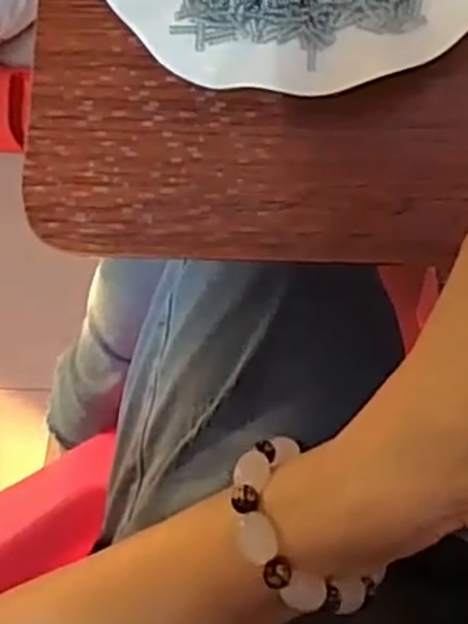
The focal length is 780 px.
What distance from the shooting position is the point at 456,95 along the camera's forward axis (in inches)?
11.62

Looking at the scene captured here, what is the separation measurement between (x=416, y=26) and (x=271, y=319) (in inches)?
8.04

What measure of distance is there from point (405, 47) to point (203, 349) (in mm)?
221

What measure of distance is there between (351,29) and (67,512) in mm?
330

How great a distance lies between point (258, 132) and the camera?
0.315m

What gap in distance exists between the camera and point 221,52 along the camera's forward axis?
0.295 metres

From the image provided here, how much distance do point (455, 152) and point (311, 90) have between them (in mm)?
62

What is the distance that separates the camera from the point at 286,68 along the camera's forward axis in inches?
11.45

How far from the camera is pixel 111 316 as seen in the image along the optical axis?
2.054 feet

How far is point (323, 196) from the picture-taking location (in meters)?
0.311

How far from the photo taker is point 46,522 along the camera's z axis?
0.476 meters

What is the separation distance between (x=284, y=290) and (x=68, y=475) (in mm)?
201

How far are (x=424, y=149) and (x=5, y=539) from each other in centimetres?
30.2

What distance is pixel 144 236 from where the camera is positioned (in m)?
0.327

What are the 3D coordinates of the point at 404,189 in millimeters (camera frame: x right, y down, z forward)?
(68, -48, 302)

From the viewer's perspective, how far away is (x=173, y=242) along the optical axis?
32.8 centimetres

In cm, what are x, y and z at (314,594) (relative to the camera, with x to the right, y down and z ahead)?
(2.4, 7.8, 23.4)

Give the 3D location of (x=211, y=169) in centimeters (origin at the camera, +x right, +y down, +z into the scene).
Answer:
(-0.9, -5.9, 32.1)
